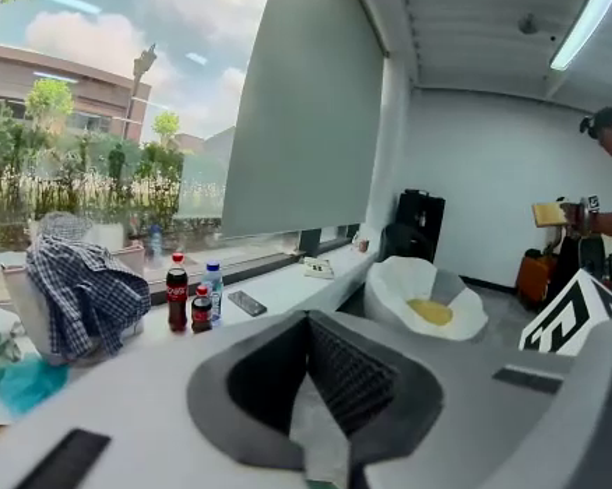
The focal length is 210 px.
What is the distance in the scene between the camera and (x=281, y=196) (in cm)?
91.7

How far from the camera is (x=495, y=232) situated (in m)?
2.17

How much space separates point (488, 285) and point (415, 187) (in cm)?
161.8

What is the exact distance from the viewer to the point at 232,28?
0.47m

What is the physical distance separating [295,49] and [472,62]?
264.6 centimetres

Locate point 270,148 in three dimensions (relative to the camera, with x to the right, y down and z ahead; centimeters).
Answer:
(-14.3, -38.0, 76.9)

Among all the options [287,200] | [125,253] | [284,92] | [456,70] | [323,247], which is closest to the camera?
[125,253]

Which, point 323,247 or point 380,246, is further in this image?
point 380,246

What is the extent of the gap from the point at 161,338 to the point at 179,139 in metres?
0.61

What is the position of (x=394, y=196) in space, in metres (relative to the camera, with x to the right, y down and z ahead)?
(1.031, -0.534, 2.276)

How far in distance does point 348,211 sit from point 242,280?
1030 mm

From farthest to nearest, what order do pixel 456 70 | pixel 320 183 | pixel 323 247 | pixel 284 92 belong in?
pixel 456 70, pixel 323 247, pixel 320 183, pixel 284 92

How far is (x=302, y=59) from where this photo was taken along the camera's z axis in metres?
0.73

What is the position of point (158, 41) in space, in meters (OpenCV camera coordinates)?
(-0.427, -0.558, 0.343)

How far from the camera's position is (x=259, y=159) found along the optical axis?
2.424 feet

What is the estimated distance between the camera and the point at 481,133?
80.27 inches

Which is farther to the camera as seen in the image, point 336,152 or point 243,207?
point 336,152

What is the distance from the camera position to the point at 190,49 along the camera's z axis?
0.42 meters

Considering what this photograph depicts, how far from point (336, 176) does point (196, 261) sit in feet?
3.19

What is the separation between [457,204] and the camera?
2347 millimetres

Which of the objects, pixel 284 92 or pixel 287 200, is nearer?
pixel 284 92

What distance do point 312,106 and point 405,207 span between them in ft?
6.16

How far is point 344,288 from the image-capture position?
4.576ft
